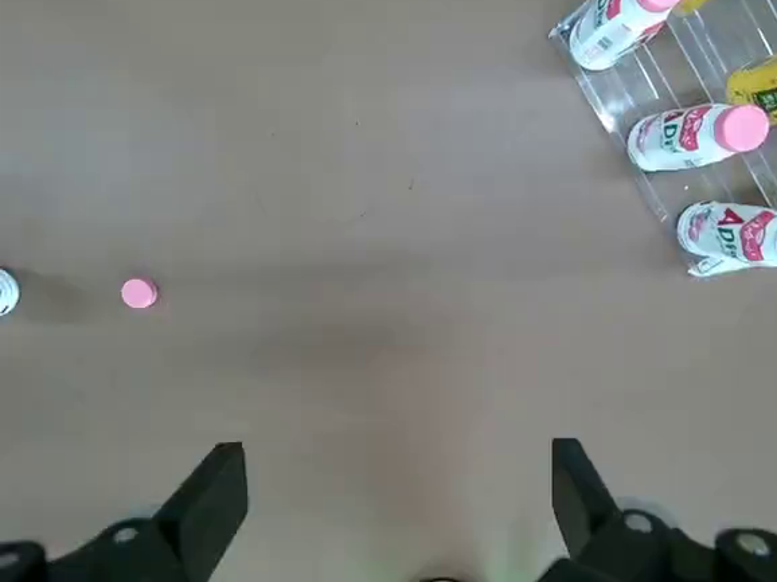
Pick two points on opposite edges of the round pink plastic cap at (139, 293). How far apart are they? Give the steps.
Actual size ≈ 4.6 cm
Edges: (121, 293), (157, 293)
Apparent size = 157 − 121 = 36 px
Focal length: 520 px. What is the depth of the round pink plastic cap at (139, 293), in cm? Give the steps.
Distance from the camera = focal length × actual size ÷ apparent size = 520 × 4.6 ÷ 36 = 66.4 cm
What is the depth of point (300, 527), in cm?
72.2
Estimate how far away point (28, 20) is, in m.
0.621
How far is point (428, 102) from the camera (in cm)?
63.3
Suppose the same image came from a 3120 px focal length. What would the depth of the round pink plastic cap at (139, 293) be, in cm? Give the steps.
Distance from the camera = focal length × actual size ÷ apparent size = 3120 × 4.6 ÷ 36 = 398.7 cm
